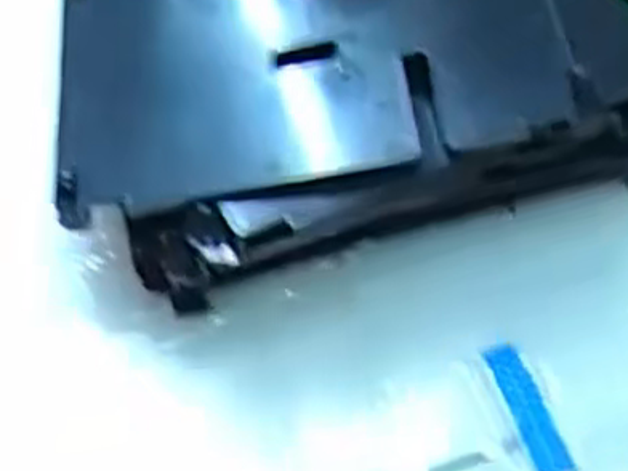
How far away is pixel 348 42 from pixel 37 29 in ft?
2.771

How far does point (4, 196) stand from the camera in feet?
4.499

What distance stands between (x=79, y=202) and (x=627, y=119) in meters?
0.184

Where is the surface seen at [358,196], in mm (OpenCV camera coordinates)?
(14, -13, 358)

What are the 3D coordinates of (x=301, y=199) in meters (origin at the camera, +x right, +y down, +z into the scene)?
(-0.004, -0.012, 0.358)

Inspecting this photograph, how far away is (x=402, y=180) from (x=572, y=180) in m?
0.074

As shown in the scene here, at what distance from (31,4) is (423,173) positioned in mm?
857

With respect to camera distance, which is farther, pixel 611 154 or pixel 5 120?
pixel 5 120

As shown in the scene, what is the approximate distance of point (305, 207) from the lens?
360mm

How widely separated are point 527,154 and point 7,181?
1.091 m

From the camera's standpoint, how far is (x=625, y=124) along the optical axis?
372 millimetres

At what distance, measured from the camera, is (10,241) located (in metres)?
1.418

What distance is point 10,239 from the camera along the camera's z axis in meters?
1.421

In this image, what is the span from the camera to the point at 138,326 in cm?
40.4

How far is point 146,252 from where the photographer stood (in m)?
0.376

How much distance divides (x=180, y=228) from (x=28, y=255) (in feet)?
3.651

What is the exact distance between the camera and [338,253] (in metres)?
0.404

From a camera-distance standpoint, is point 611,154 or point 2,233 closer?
point 611,154

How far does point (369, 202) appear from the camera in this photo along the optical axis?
0.363 m

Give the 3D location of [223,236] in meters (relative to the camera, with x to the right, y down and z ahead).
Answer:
(-0.029, 0.000, 0.357)
